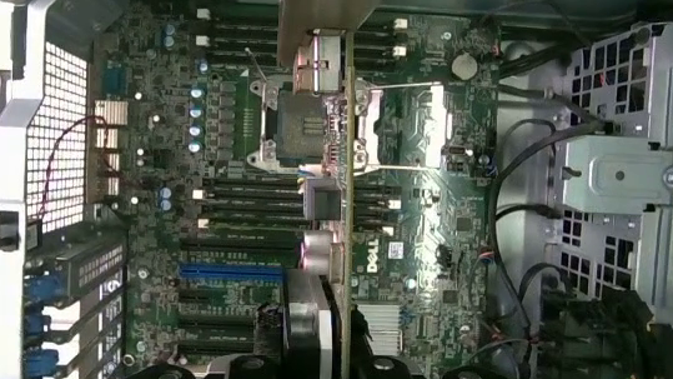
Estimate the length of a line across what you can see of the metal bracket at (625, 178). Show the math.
Physical size ≈ 4.7 cm
Opposite edges: (624, 212), (627, 137)
Size in pixels = √((627 − 624)² + (212 − 137)²) = 75 px
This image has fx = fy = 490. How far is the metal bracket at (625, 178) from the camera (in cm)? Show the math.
Distance = focal length × physical size ÷ size in pixels = 490 × 4.7 ÷ 75 = 30.7 cm
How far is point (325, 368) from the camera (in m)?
0.117
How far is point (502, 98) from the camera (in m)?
0.391
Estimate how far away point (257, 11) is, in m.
0.375
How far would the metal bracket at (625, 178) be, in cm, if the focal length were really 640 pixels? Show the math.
Distance = focal length × physical size ÷ size in pixels = 640 × 4.7 ÷ 75 = 40.1 cm
